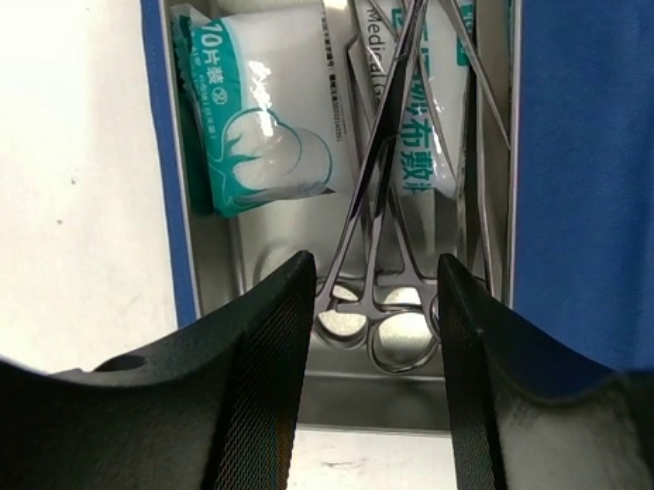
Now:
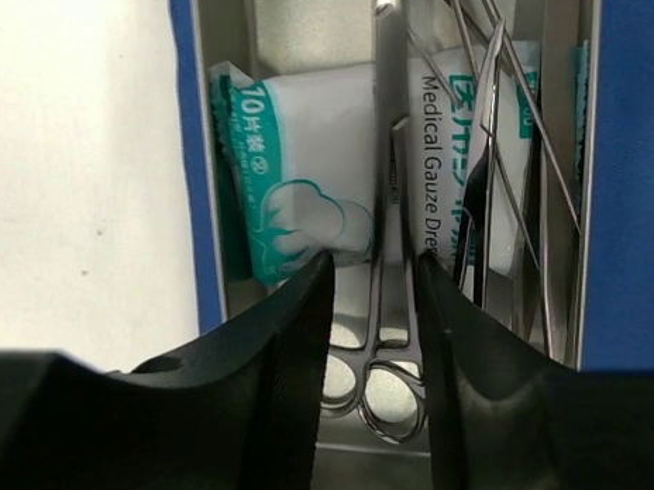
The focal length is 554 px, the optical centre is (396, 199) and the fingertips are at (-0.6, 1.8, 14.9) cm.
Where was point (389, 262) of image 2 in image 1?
[345, 188]
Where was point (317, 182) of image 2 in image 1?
[275, 110]
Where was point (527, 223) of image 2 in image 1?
[464, 145]
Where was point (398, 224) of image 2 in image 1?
[352, 150]
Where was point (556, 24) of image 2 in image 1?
out of view
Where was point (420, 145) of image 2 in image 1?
[368, 73]
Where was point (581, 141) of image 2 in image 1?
[512, 68]
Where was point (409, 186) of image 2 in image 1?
[360, 112]
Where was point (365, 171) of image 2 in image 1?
[318, 101]
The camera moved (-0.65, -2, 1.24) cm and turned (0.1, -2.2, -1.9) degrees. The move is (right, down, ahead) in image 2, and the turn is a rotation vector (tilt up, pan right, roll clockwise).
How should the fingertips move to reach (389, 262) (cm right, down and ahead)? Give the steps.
In image 1: (345, 188)
Lens distortion: small
Without the rotation = (345, 188) rotated by (-0.1, 2.2, 1.9) degrees = (367, 188)
Shift in y = 188 - 262 = -74 px
Pixels from centre = 188 - 199 = -11 px
Depth = (focal length × move down - pixels from centre × move ahead) / shift = (554 × (-2) - (-11) × 1.24) / (-74) = (-1108 - (-13.64)) / (-74) = -1094.36 / (-74) = 14.8 cm
Right of the camera = (x - centre x) × depth / focal length = (389 - 396) × 14.8 / 554 = -0.2 cm
Down from the camera = (y - centre y) × depth / focal length = (262 - 199) × 14.8 / 554 = 1.7 cm
Offset = (right, down, depth) - fingertips = (-0.2, 1.7, 14.8) - (-0.6, 1.8, 14.9) = (0.4, -0.1, -0.1) cm
Would closing now pinch that exact spot? yes
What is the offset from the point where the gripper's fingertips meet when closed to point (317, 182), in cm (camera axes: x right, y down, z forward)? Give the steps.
In image 1: (275, 110)
Lens distortion: small
Without the rotation = (275, 110) rotated by (-0.1, 2.2, 1.9) degrees = (300, 108)
Shift in y = 108 - 182 = -74 px
Pixels from centre = 108 - 199 = -91 px
Depth = (focal length × move down - pixels from centre × move ahead) / shift = (554 × (-2) - (-91) × 1.24) / (-74) = (-1108 - (-112.84)) / (-74) = -995.16 / (-74) = 13.4 cm
Right of the camera = (x - centre x) × depth / focal length = (317 - 396) × 13.4 / 554 = -1.9 cm
Down from the camera = (y - centre y) × depth / focal length = (182 - 199) × 13.4 / 554 = -0.4 cm
Offset = (right, down, depth) - fingertips = (-1.9, -0.4, 13.4) - (-0.6, 1.8, 14.9) = (-1.3, -2.2, -1.5) cm
Would closing now pinch that exact spot? no
